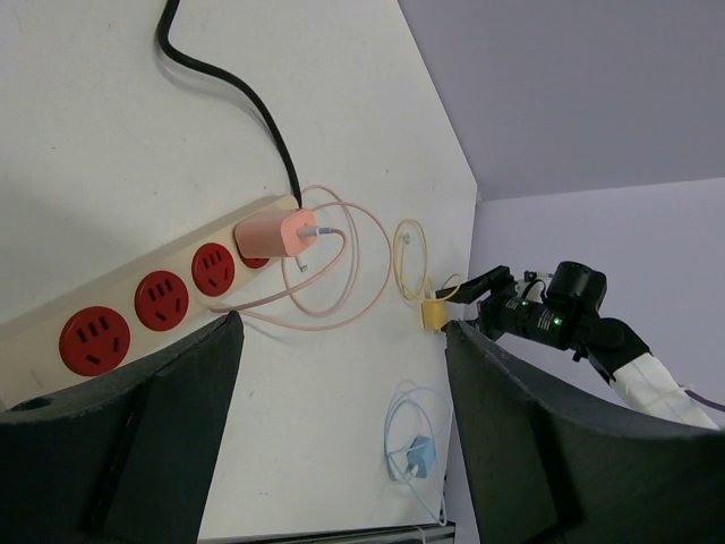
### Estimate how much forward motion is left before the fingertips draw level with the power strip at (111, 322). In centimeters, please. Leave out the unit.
5.0

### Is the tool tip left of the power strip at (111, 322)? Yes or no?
No

